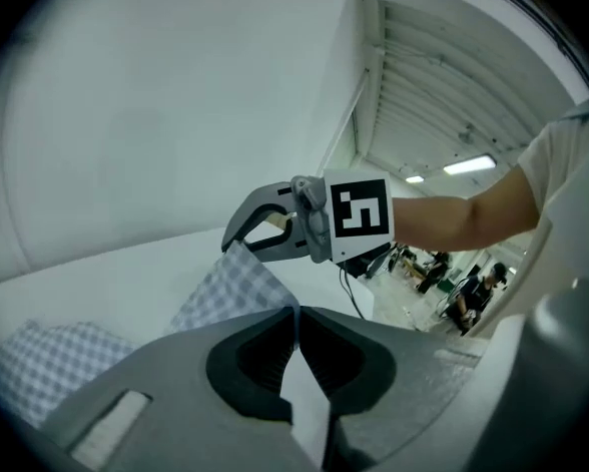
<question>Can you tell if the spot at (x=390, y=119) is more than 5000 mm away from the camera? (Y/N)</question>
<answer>N</answer>
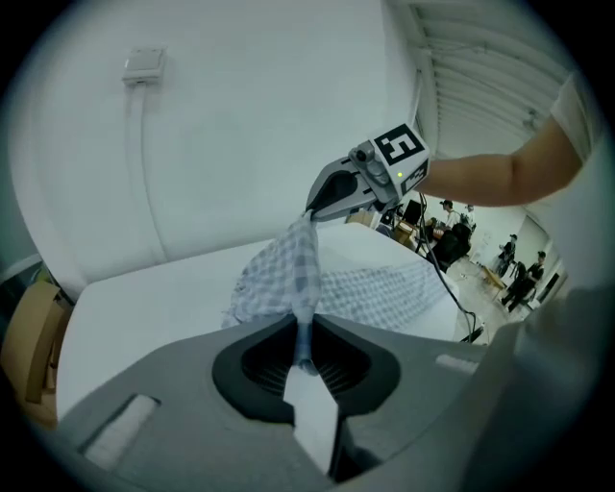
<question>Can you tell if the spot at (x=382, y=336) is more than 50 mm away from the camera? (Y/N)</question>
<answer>Y</answer>
